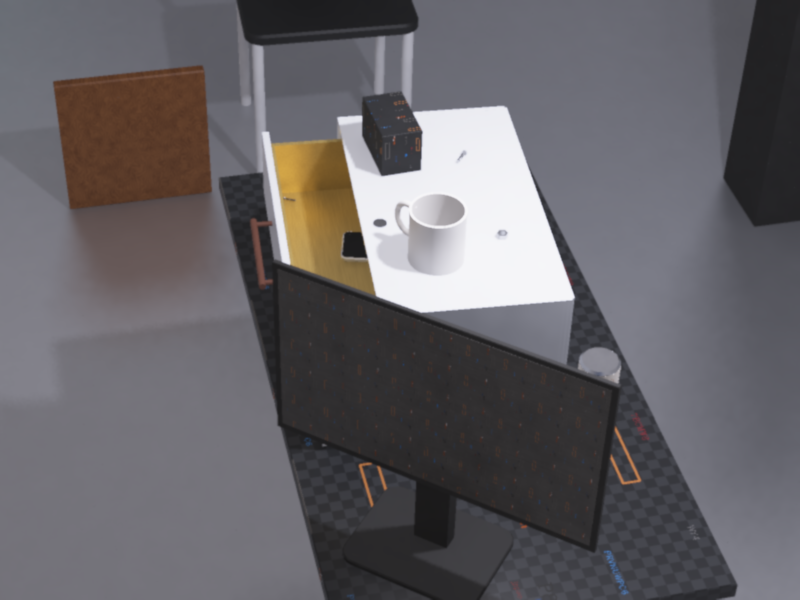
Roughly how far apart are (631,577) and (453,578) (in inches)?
10.38

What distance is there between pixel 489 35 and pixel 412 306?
265.0cm

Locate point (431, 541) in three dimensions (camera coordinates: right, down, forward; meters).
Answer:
(0.047, 0.360, 2.471)

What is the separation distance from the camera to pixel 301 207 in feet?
9.370

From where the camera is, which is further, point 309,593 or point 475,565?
point 309,593

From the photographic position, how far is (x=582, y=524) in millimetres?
2273

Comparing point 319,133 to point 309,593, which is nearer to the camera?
point 309,593

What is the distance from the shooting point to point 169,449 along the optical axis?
11.934 ft

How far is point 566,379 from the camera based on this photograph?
2126 mm

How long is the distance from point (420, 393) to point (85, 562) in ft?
4.472

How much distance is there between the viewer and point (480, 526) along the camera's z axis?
249.7cm

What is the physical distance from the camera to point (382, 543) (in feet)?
8.095

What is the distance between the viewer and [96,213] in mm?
4269

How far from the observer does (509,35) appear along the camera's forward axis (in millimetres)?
4975

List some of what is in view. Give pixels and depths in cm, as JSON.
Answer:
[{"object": "box", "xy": [392, 133], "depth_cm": 265.7}, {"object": "mug", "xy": [435, 232], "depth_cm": 245.9}]

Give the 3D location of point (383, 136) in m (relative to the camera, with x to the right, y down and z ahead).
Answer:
(-0.026, -0.261, 2.650)

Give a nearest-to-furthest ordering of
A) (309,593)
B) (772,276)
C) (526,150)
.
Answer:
(309,593), (772,276), (526,150)

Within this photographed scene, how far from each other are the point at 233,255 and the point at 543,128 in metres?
1.003
